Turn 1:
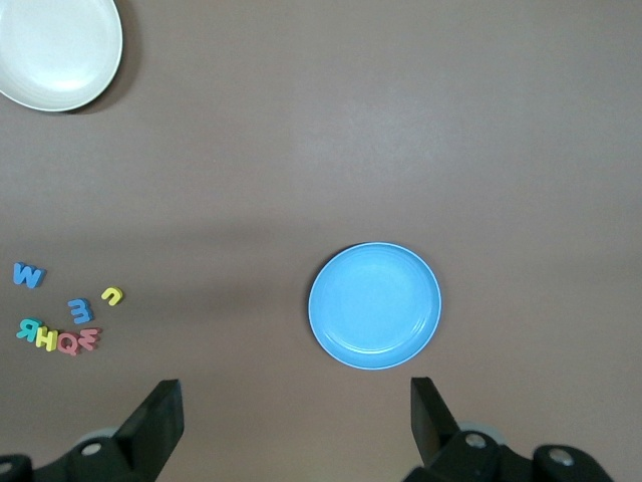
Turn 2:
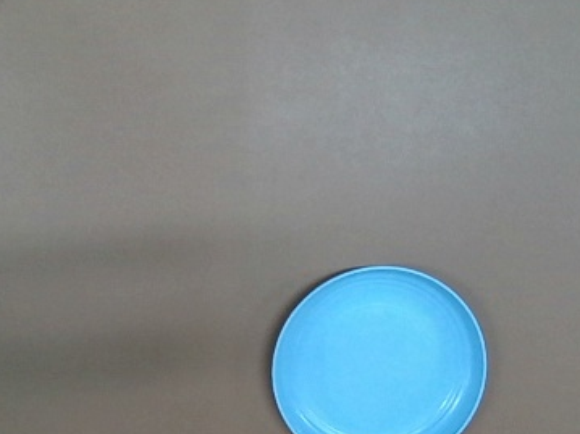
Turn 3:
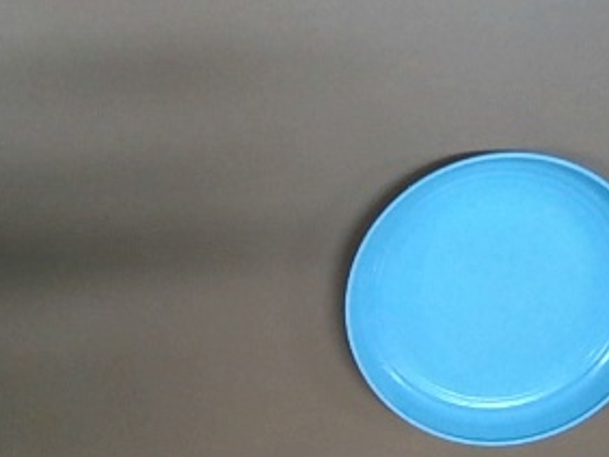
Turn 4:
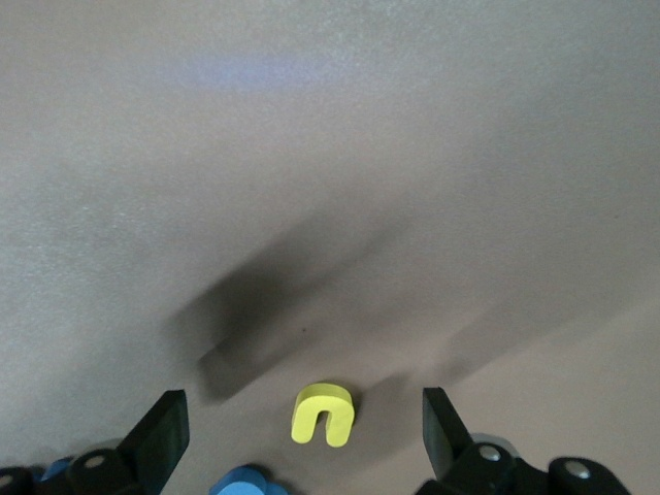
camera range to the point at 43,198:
13 centimeters.
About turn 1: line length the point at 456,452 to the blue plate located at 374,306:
50 centimeters.
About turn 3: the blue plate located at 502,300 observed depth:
53 centimeters.
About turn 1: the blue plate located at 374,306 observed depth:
59 centimeters.
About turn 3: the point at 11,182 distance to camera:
52 centimeters.
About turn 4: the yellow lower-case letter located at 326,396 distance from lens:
16 centimeters.
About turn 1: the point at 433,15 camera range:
53 centimeters.
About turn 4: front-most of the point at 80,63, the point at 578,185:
The point at 80,63.
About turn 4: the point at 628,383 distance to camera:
18 centimeters.
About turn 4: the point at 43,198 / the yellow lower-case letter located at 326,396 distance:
12 centimeters.
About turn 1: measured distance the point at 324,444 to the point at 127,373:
33 centimeters.
